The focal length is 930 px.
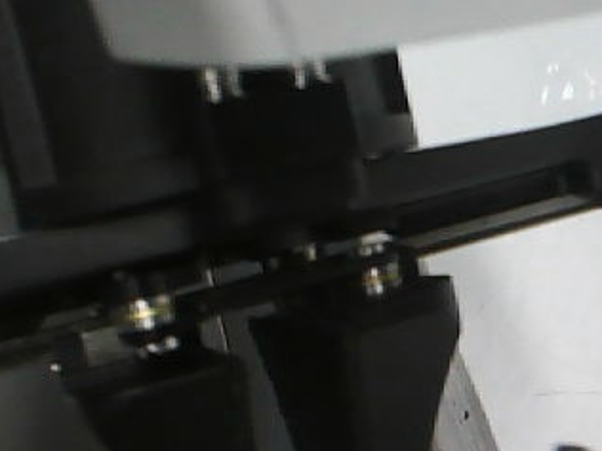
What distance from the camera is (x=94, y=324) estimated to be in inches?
5.27

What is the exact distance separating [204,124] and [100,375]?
3.8 centimetres

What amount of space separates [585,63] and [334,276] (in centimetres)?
21.7

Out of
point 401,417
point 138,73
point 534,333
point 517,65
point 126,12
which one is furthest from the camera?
point 517,65

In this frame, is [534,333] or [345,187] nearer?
[345,187]

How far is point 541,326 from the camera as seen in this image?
0.30 m

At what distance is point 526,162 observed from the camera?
0.16 meters

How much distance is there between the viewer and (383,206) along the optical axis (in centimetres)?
14.0

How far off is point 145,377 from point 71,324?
15 millimetres

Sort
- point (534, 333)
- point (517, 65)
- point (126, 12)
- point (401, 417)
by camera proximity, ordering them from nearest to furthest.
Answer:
point (126, 12), point (401, 417), point (534, 333), point (517, 65)

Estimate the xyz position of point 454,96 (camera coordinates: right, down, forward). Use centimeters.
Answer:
(5.9, -5.0, 35.9)

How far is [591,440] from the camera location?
27.9cm

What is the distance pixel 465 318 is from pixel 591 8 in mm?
237

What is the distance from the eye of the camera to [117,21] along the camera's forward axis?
0.10 meters

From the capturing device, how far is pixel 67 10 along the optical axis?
0.13m

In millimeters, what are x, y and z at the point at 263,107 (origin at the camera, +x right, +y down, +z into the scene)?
(-5, -16, 128)

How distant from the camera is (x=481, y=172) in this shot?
155 mm

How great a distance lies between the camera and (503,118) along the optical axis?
340mm

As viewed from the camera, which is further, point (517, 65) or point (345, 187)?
point (517, 65)

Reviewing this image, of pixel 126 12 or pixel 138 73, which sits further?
pixel 138 73

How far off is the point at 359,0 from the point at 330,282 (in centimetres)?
7.2

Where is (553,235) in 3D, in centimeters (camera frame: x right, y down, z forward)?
(8.5, 0.3, 31.1)
